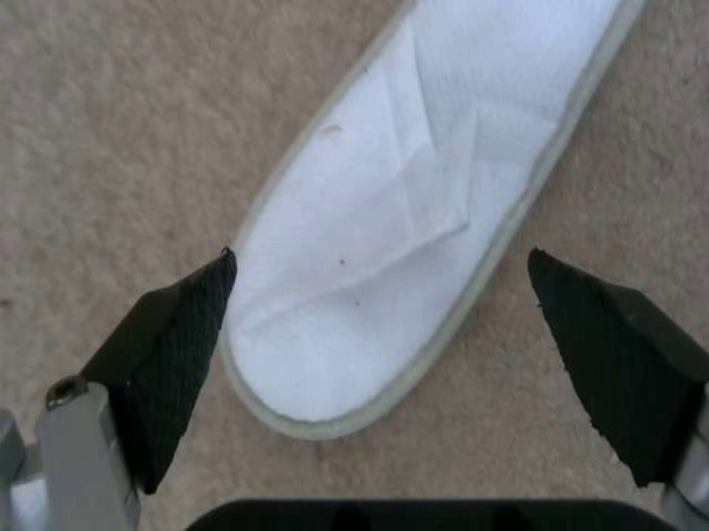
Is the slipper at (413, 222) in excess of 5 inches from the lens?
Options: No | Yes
Yes
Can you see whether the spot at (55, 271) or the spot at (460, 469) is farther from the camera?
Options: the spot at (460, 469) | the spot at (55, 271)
the spot at (55, 271)
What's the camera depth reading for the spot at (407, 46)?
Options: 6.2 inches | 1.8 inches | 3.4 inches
6.2 inches
